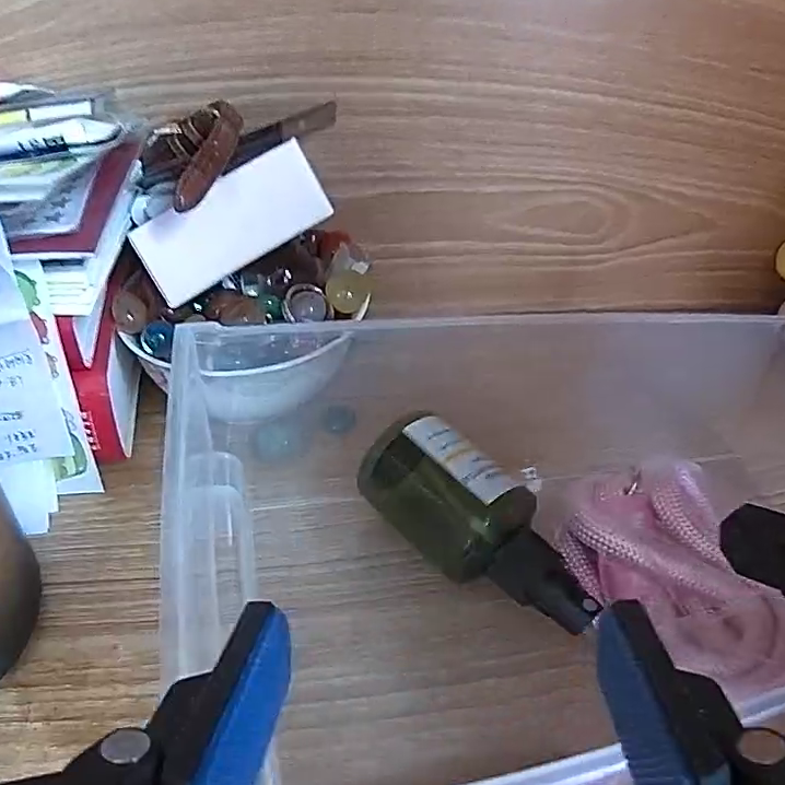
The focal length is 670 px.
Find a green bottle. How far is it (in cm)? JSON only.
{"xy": [424, 477], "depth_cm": 22.4}
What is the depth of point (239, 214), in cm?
22.7
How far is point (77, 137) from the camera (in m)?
0.17
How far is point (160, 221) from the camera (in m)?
0.22
